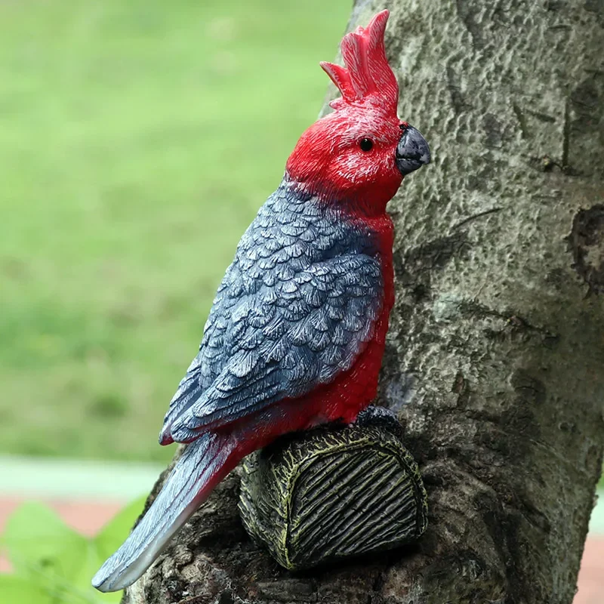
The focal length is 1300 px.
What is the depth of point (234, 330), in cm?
59.0
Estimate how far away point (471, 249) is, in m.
0.700
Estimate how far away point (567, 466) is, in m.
0.686
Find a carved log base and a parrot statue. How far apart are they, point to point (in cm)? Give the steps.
Carved log base: pixel (334, 493), depth: about 59.9 cm
Parrot statue: pixel (291, 300), depth: about 58.8 cm
Gap across the image: about 9.1 cm
Depth gap = 59.9 - 58.8 = 1.1 cm
Distance = sqrt(gap across the image^2 + depth gap^2) = sqrt(9.1^2 + 1.1^2) = 9.2 cm
